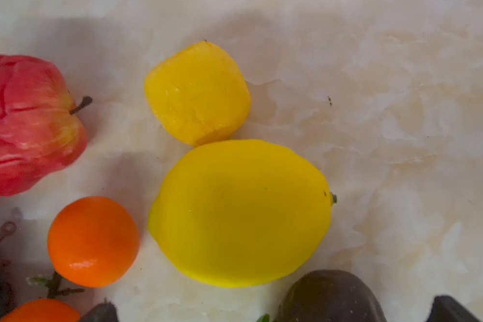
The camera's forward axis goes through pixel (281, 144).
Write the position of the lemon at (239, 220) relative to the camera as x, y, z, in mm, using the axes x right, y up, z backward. [-15, -34, -139]
